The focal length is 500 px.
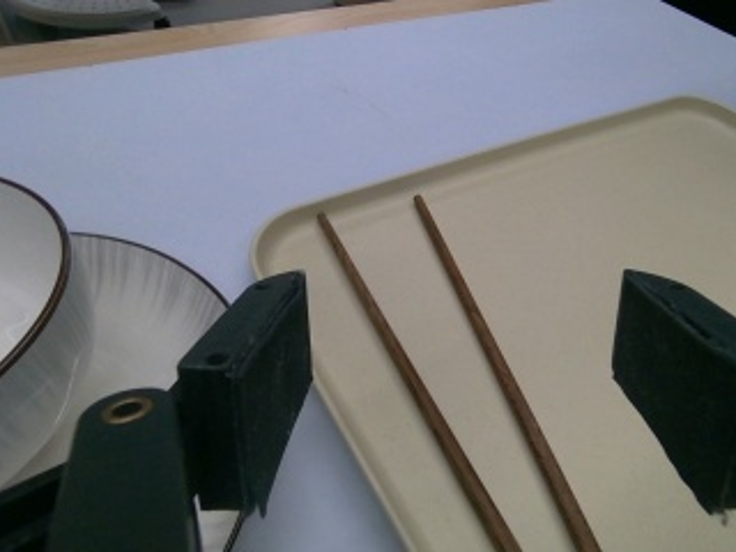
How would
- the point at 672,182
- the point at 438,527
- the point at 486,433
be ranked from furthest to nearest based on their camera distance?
1. the point at 672,182
2. the point at 486,433
3. the point at 438,527

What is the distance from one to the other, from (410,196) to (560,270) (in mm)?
92

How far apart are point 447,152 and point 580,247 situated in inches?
4.17

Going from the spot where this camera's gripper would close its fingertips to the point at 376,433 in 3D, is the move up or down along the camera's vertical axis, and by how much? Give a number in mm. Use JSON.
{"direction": "down", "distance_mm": 52}

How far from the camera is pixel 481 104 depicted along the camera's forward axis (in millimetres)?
363

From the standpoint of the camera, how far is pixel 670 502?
0.174 metres

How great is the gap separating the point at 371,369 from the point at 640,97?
1.115 feet

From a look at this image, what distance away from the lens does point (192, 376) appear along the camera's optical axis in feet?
0.231

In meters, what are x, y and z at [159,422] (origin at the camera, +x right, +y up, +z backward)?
(-0.027, -0.019, -0.067)

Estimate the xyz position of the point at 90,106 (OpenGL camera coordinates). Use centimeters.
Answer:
(-17.4, 10.7, -32.9)

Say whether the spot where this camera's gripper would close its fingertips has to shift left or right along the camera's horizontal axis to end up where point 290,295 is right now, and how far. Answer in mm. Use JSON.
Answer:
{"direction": "left", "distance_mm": 34}

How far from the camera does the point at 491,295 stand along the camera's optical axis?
9.34 inches

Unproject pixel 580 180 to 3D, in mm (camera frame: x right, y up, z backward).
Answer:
(134, 60, -304)

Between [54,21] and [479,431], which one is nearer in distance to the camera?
[479,431]

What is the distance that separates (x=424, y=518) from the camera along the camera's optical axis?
16.9 cm

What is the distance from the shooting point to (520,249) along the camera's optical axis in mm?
260

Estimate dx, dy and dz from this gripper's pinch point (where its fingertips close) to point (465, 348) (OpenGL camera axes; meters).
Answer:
(0.023, -0.024, -0.103)

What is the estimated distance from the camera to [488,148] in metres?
0.302

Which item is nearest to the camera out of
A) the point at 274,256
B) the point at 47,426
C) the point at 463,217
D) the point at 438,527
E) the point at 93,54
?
the point at 47,426

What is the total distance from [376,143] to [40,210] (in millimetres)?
200

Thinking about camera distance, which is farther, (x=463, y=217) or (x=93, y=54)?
(x=93, y=54)

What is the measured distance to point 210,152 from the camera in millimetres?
303

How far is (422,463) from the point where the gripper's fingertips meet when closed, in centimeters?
9.2

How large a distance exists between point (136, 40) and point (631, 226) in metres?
0.413

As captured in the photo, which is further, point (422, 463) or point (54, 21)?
point (54, 21)

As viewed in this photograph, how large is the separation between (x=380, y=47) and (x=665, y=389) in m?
0.398

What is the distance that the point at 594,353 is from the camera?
0.713ft
